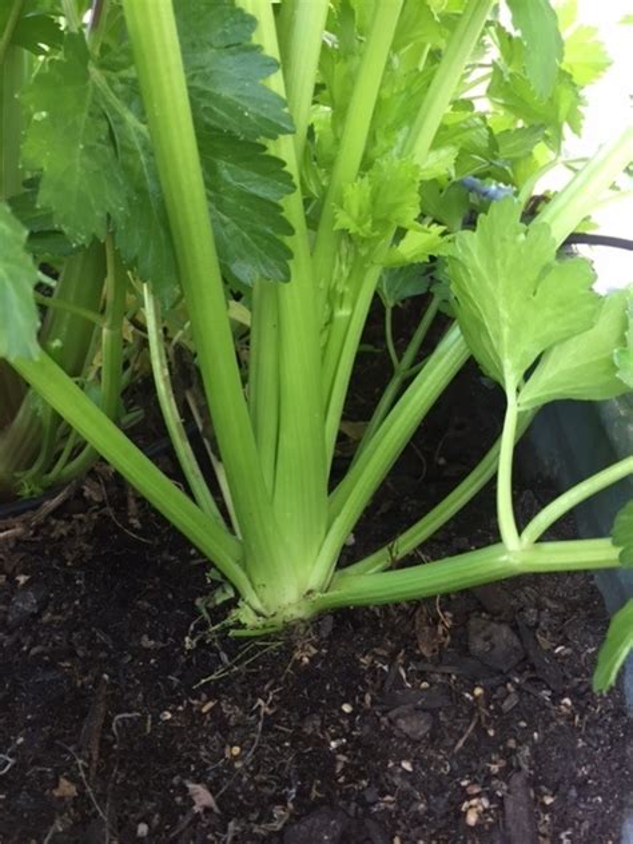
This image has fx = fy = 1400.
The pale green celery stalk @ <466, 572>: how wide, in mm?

roughly 14 mm

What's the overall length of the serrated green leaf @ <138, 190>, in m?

It measures roughly 0.082 m.

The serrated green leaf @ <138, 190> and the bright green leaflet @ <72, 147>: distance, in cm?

I'd say 3.2 cm.

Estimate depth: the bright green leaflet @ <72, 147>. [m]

It's roughly 0.471 m from the lens.

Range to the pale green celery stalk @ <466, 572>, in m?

The pale green celery stalk @ <466, 572> sits about 0.541 m away.

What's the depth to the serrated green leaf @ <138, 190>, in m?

Looks like 0.494 m.

